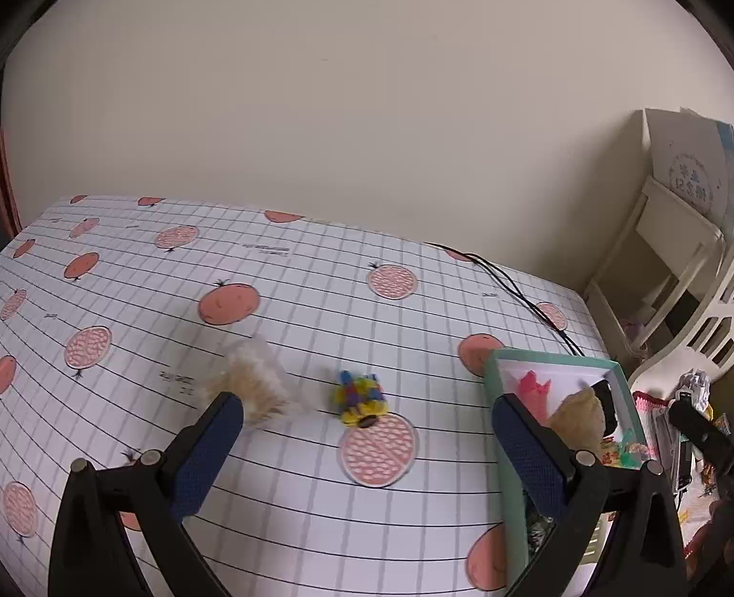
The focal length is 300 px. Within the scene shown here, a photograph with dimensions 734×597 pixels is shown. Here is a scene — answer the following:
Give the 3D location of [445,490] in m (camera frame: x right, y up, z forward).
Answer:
(0.064, -0.155, 0.197)

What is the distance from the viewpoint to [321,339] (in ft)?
0.947

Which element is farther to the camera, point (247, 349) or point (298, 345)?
point (298, 345)

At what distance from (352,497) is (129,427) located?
0.652ft

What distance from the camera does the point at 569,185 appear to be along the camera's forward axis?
1.356ft

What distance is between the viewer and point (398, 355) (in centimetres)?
29.2

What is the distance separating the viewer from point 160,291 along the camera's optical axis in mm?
289

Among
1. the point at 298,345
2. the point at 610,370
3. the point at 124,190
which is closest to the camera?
the point at 298,345

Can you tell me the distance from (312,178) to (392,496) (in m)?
0.479

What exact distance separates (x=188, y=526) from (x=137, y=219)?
48.0 centimetres

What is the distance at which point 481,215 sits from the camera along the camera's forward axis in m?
0.488

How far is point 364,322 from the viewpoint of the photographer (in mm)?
316

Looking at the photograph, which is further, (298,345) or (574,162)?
(574,162)

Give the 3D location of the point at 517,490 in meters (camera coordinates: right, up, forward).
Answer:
(0.120, -0.150, 0.175)

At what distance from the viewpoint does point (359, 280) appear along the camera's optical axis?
1.198 ft

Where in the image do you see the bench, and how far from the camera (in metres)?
[290,317], 0.302 metres

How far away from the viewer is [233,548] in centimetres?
13.3

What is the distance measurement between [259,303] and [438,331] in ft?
0.663
